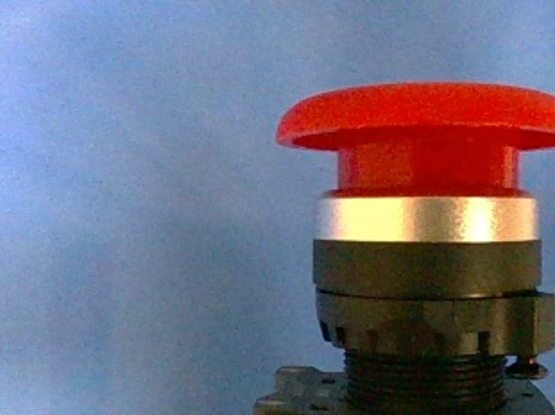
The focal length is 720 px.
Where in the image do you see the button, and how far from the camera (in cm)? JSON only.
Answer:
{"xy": [426, 292], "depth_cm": 7.8}

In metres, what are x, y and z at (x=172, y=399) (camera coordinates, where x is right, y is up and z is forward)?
(-0.022, -0.040, 0.148)

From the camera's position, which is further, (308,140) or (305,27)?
(305,27)

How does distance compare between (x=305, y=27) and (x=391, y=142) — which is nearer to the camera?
(x=391, y=142)

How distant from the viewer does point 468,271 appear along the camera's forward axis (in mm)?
78

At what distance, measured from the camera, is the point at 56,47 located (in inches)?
6.48

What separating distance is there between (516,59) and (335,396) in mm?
101

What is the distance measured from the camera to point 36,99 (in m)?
0.163

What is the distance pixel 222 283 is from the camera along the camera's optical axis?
0.152 metres

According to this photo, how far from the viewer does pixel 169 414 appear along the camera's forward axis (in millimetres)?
148

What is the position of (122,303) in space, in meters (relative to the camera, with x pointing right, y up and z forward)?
(-0.032, -0.020, 0.153)

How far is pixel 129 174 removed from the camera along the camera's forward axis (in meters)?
0.158

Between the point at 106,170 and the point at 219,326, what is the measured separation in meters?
0.042

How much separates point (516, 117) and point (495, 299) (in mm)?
20

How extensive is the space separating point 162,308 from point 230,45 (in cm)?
5.9

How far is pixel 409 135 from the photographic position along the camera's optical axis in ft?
0.261

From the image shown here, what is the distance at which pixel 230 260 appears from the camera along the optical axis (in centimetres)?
15.3
